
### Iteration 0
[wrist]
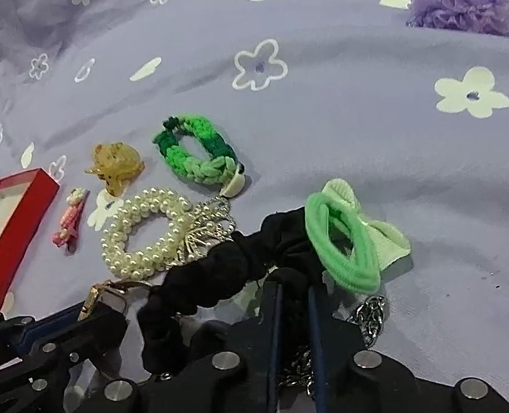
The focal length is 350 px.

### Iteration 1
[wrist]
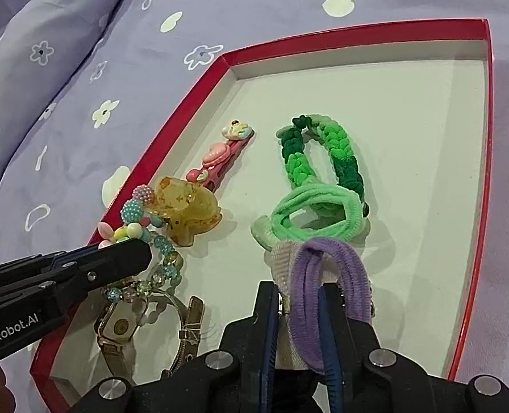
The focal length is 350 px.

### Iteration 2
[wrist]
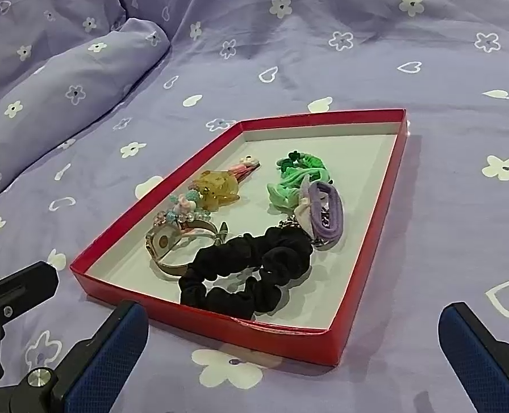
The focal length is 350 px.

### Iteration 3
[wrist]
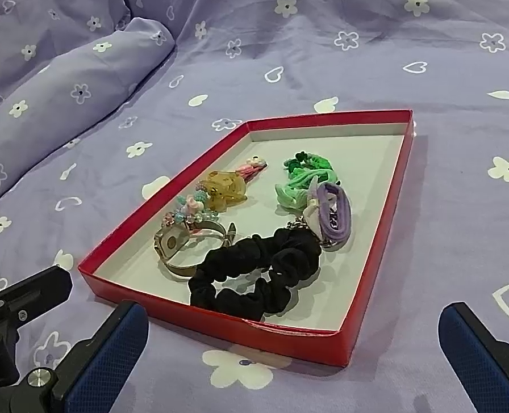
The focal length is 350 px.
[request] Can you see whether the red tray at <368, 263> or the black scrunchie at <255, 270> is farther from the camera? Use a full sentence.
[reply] Given the red tray at <368, 263> and the black scrunchie at <255, 270>, the farther one from the lens is the black scrunchie.
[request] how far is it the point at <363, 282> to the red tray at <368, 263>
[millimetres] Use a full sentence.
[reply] The red tray at <368, 263> lies at a distance from the point at <363, 282> of about 13 mm.
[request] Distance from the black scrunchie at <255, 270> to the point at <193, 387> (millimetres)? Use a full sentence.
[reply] The point at <193, 387> and the black scrunchie at <255, 270> are 89 mm apart.
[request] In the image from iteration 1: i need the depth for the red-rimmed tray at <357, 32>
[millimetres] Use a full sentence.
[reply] The red-rimmed tray at <357, 32> lies at roughly 206 mm from the camera.
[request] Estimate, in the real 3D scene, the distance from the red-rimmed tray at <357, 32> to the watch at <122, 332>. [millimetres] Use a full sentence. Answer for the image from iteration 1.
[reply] The red-rimmed tray at <357, 32> and the watch at <122, 332> sit about 239 mm from each other.
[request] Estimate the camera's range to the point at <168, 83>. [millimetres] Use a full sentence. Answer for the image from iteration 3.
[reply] The z-distance from the camera to the point at <168, 83> is 723 mm.
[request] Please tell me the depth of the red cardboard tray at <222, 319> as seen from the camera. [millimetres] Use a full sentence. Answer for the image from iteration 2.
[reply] Along the camera's viewing axis, the red cardboard tray at <222, 319> is 165 mm out.
